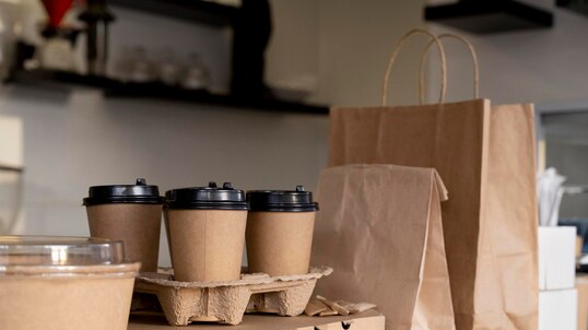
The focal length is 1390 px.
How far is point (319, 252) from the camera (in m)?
1.851
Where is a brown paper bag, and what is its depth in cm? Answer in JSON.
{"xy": [469, 211], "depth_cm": 183.5}
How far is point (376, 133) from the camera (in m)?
1.954
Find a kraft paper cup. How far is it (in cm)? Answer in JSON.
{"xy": [207, 233], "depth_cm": 154.9}
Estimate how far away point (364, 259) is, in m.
1.795
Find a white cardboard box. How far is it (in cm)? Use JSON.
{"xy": [557, 321], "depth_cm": 201.2}
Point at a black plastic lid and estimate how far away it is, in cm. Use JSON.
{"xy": [207, 198], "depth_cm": 154.1}
